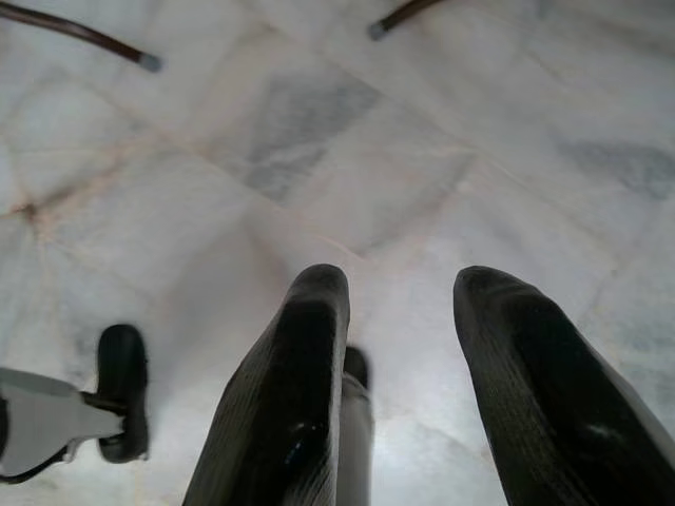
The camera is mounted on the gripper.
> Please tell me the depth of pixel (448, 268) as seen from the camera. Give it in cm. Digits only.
65.5
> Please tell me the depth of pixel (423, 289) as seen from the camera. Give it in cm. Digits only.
65.2
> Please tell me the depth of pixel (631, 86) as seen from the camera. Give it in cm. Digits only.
76.5
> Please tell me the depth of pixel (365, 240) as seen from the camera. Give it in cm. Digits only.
66.3
